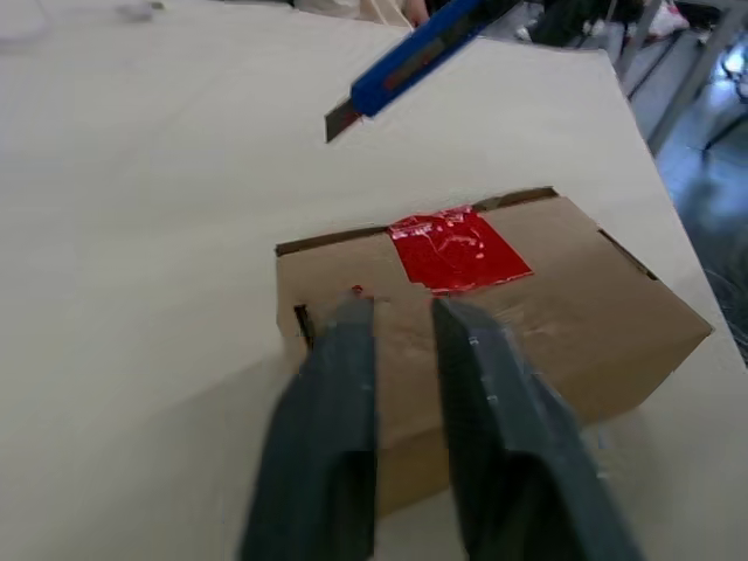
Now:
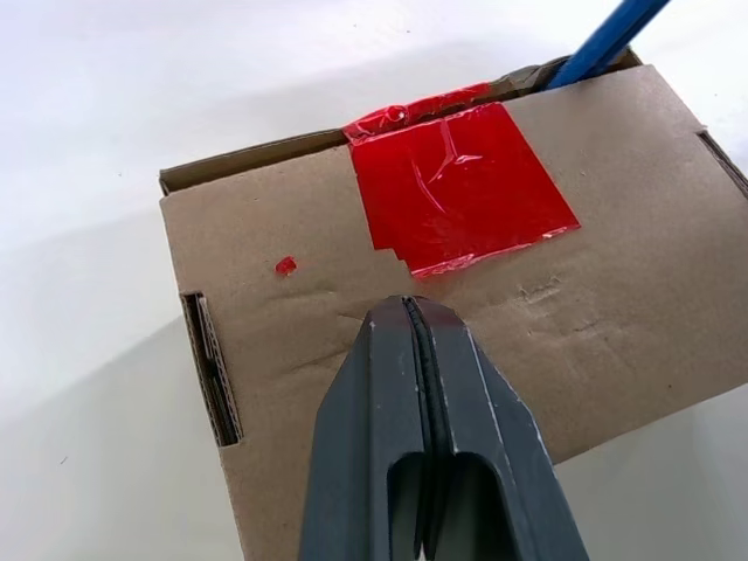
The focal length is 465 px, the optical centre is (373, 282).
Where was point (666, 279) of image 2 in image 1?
[599, 326]
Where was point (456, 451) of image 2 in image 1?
on the gripper
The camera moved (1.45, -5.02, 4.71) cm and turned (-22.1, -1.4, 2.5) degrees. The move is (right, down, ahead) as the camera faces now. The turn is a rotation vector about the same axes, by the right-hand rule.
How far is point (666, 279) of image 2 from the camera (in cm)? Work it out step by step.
Same point in image 1: (599, 326)
Lens distortion: small
With the camera's turn undone = (599, 326) rotated by (22.1, 1.4, -2.5) degrees = (621, 131)
Parallax in y = 131 - 279 = -148 px
Pixels from centre = 131 - 282 = -151 px
Depth = (focal length * move down - pixels from centre * move ahead) / parallax = (465 * (-5.02) - (-151) * 4.71) / (-148) = (-2334.3 - (-711.21)) / (-148) = -1623.09 / (-148) = 11.0 cm
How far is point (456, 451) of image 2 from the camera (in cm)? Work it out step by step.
Same point in image 1: it moves with the camera, so can't triangulate
Depth ≈ 5.8 cm
